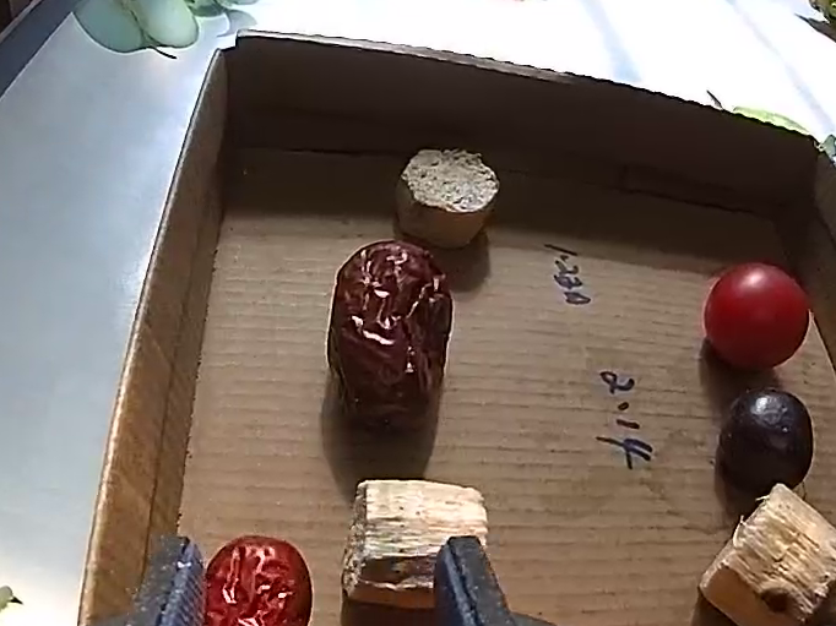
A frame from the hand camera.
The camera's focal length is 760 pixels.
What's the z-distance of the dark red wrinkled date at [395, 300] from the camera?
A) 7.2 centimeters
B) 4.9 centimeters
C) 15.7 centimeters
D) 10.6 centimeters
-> C)
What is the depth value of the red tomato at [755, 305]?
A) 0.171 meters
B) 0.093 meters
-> A)
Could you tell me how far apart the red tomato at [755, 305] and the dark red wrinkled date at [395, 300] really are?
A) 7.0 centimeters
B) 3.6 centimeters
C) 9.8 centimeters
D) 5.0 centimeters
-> C)
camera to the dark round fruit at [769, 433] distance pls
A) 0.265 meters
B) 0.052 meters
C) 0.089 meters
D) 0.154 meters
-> D)
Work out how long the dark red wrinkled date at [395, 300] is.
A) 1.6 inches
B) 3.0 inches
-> A)
